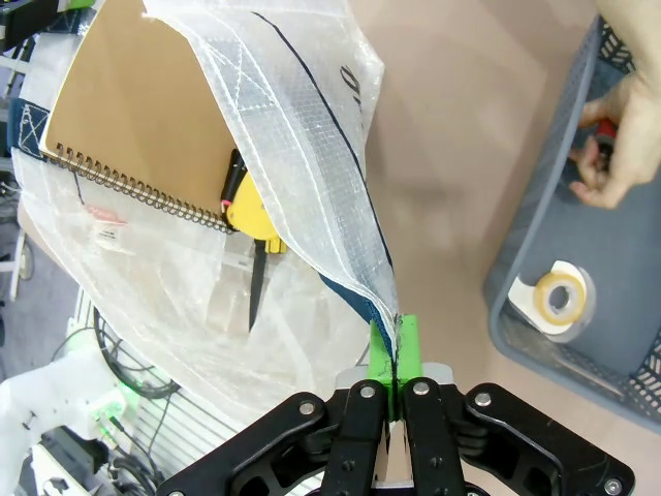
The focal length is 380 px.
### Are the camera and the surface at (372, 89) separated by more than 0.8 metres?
No

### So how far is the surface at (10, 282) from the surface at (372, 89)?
3.090 metres

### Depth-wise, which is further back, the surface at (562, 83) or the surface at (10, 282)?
The surface at (10, 282)

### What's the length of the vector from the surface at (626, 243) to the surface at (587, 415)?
0.175 metres

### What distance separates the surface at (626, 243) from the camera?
0.284 metres

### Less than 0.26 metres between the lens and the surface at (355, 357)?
No

